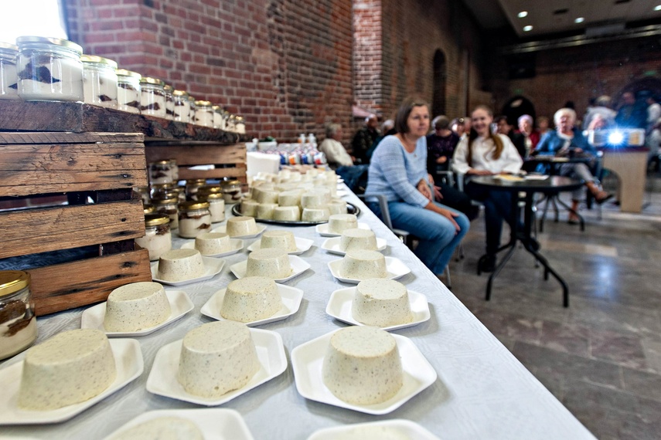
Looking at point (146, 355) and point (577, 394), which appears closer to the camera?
point (146, 355)

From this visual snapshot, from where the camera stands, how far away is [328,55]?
20.0 feet

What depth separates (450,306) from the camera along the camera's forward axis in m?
0.89

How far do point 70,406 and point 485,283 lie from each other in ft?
10.4

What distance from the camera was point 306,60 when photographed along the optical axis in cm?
556

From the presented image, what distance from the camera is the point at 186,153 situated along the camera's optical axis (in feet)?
7.43

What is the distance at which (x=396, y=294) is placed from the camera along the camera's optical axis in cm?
81

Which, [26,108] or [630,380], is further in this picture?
[630,380]

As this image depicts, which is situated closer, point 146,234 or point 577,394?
point 146,234

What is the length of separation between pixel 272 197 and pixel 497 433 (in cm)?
151

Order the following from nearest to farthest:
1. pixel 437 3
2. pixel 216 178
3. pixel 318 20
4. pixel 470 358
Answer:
pixel 470 358
pixel 216 178
pixel 318 20
pixel 437 3

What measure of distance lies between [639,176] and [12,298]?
7488 millimetres

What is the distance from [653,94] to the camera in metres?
10.9

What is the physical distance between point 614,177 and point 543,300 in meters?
8.14

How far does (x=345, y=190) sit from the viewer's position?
264cm

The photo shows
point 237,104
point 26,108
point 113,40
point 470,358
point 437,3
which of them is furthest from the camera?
point 437,3

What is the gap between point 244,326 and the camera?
70 cm

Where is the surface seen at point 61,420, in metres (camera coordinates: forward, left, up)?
(0.54, 0.37, -0.28)

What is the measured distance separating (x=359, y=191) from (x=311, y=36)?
124 inches

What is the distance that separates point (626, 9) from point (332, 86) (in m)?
9.33

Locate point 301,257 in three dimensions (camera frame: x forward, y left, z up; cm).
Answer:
(126, 9, -12)

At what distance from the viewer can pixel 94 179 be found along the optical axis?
0.92 metres

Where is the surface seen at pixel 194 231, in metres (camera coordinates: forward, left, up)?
(1.52, 0.53, -0.05)
